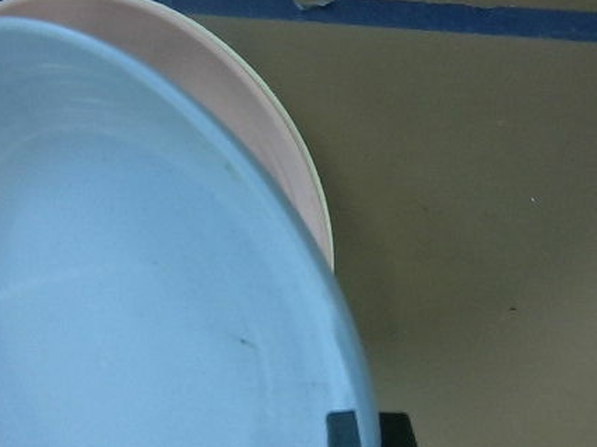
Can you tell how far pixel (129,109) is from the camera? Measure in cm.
15.0
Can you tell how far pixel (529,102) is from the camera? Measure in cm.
23.4
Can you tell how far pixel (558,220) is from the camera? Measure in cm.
24.2
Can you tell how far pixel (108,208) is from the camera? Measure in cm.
16.5
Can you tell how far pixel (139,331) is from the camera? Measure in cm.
17.1
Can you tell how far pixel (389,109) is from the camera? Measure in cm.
24.8
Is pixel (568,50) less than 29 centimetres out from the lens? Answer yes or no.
yes
